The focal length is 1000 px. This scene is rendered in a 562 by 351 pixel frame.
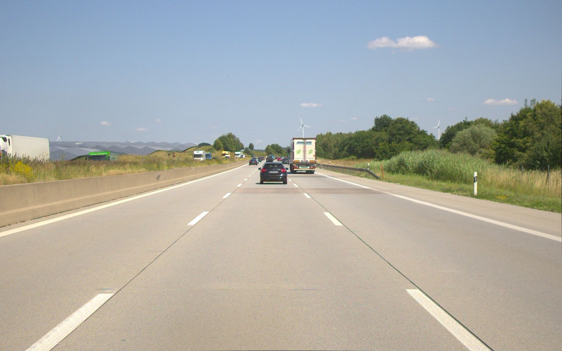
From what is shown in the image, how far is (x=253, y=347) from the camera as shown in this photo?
8216mm

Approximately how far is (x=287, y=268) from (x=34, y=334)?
19.3 feet

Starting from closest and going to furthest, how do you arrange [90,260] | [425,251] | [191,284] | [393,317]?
[393,317] < [191,284] < [90,260] < [425,251]

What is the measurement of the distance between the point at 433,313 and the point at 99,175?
26.5 meters

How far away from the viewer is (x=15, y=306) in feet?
34.1

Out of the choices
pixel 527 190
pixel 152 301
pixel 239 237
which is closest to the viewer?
pixel 152 301

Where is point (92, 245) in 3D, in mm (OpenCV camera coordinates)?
(-3271, 1291, 17628)

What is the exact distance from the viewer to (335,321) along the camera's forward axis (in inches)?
379

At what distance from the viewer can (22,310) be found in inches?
397

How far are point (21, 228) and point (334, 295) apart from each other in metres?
12.1

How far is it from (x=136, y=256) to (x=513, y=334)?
321 inches

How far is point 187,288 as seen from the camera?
1194 cm

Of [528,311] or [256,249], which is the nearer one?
[528,311]

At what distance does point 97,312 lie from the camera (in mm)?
9971

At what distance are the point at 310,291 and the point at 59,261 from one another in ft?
15.9

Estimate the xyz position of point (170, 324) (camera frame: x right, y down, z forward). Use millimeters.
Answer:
(-1008, 1404, 9276)

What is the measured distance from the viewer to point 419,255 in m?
16.2

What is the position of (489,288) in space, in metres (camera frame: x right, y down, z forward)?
(2.55, 1.40, 12.15)

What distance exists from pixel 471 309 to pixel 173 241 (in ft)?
30.9

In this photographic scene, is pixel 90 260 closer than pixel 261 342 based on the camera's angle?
No

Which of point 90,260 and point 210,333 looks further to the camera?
point 90,260

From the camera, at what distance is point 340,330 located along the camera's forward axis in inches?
354

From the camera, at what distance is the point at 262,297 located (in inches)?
435
